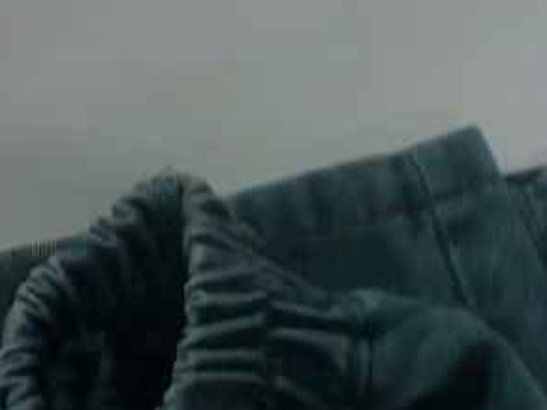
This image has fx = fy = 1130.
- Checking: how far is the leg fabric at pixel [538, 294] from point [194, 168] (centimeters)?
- around 10.1 centimeters
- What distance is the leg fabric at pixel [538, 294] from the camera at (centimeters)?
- around 29.4 centimeters
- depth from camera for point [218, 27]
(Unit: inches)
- around 13.5 inches
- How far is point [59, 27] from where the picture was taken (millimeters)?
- around 344 millimeters
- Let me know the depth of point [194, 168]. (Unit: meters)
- around 0.323 meters
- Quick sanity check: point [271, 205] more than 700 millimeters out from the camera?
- no
